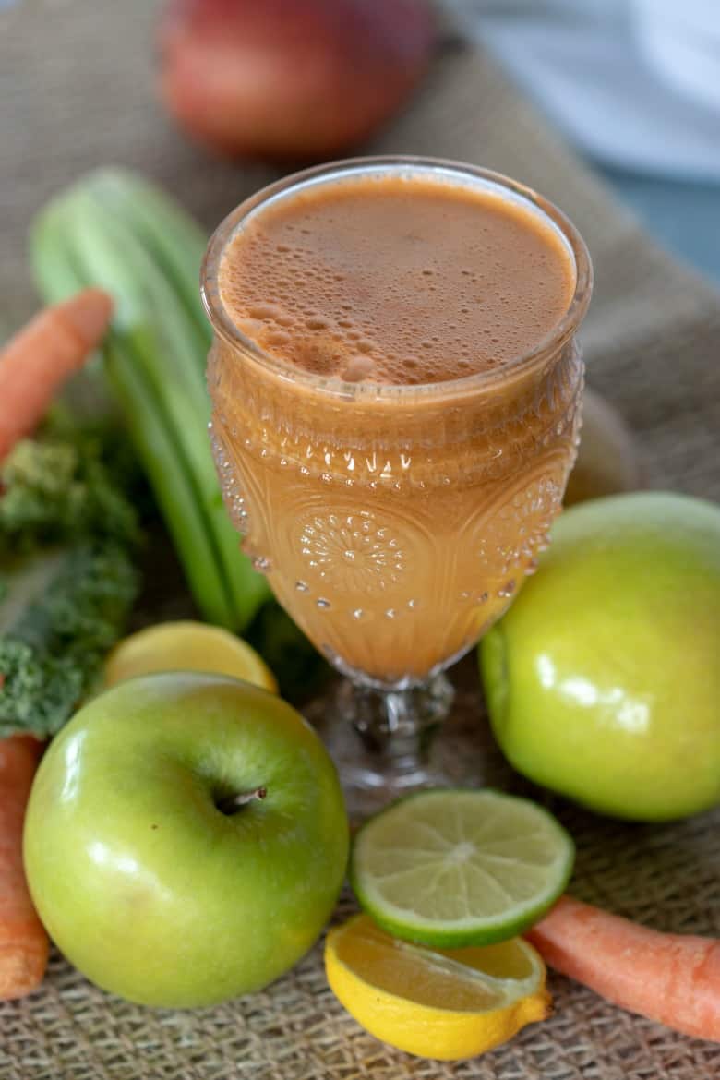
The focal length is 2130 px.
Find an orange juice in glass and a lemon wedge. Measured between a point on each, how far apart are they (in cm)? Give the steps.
Orange juice in glass: at (393, 421), depth ≈ 45.6 cm
Lemon wedge: at (435, 990), depth ≈ 49.0 cm
Gap in the image plane ≈ 12.9 cm
Depth gap = 49.0 - 45.6 = 3.4 cm
Total distance = sqrt(gap in the image plane^2 + depth gap^2) = sqrt(12.9^2 + 3.4^2) = 13.3 cm
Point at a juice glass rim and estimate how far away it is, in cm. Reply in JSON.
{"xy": [407, 167], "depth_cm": 51.1}
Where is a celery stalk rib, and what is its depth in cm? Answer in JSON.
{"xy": [155, 368], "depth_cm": 63.0}
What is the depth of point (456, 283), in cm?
48.1
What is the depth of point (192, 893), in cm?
47.3
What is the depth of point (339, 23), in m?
0.754
